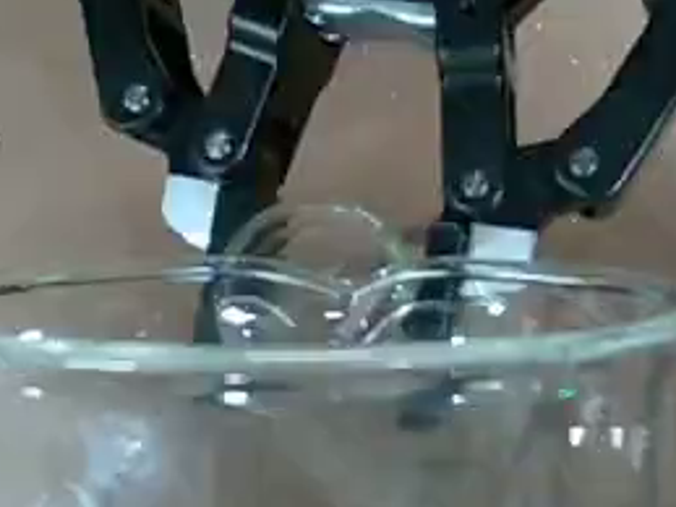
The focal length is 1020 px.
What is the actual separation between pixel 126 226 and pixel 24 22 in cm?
8.7

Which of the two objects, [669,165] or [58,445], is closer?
[58,445]

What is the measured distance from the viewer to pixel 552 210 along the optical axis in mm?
178

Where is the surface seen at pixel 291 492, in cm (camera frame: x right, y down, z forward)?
(-1.0, 5.1, 21.4)

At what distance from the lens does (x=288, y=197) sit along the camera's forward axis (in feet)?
1.158

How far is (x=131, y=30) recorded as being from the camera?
19.6 cm

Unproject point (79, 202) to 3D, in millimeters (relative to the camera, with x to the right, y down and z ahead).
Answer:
(-91, -17, 364)

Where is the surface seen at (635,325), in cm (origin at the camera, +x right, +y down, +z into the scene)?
(8.2, 2.0, 27.5)

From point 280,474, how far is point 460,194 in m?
0.075

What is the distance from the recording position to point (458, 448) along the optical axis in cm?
23.2

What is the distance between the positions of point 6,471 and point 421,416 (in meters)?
0.088

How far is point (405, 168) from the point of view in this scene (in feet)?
1.144

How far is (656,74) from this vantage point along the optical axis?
172 millimetres

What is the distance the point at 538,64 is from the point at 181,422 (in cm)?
20.4

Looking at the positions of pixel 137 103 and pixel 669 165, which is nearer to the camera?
pixel 137 103

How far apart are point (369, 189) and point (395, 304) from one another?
0.542ft

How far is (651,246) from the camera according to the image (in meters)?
0.331

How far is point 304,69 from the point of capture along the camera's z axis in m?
0.200

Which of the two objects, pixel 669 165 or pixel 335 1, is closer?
pixel 335 1

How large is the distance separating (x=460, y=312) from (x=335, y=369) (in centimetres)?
4.0

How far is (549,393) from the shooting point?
0.251 metres
